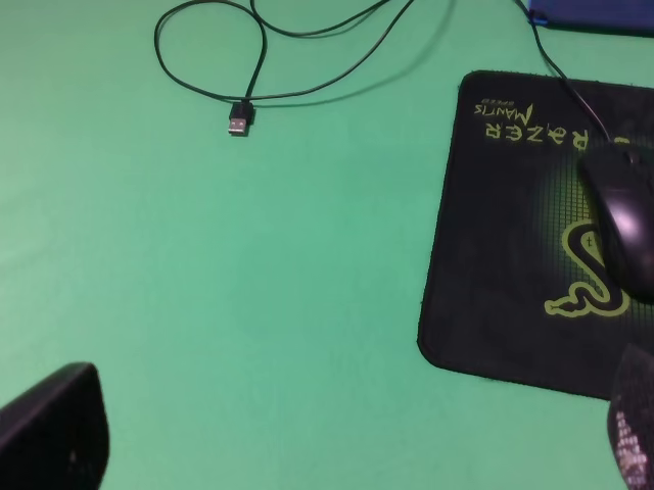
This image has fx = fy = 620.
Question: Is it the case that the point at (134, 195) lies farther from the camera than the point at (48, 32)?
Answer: No.

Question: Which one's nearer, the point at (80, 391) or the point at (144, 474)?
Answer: point at (80, 391)

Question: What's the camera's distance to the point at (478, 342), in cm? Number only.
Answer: 36.5

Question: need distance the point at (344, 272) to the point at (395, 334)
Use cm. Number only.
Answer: 5.3

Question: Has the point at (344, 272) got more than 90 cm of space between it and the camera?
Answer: No.

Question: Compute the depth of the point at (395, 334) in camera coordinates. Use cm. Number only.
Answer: 37.4

